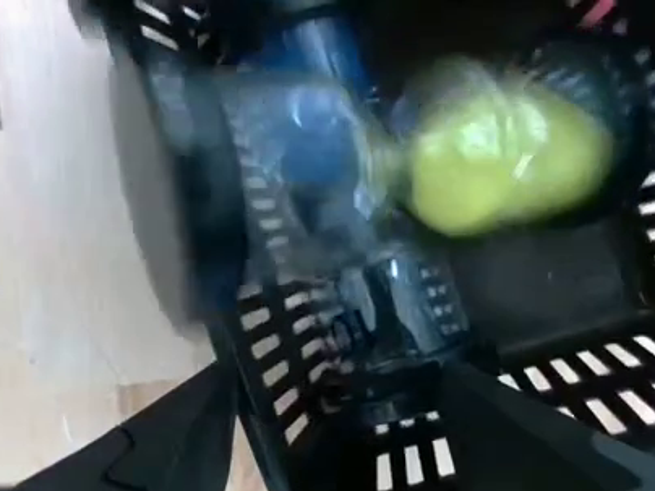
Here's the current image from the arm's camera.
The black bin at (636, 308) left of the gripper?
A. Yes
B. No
B
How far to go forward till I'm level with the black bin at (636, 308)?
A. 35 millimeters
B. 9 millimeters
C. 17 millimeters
A
